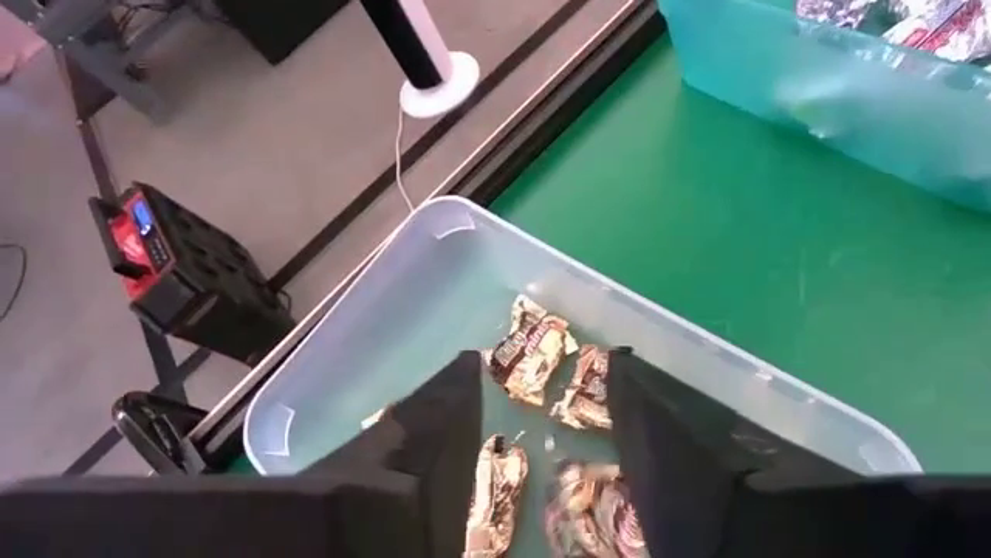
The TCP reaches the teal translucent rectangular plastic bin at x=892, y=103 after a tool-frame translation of 13 centimetres to the right, 6 centimetres up and 10 centimetres forward.
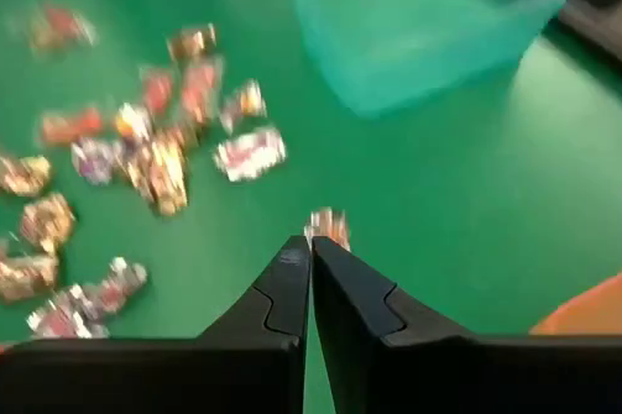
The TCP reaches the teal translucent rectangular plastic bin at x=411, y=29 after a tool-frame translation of 11 centimetres to the right, 7 centimetres up and 30 centimetres forward.
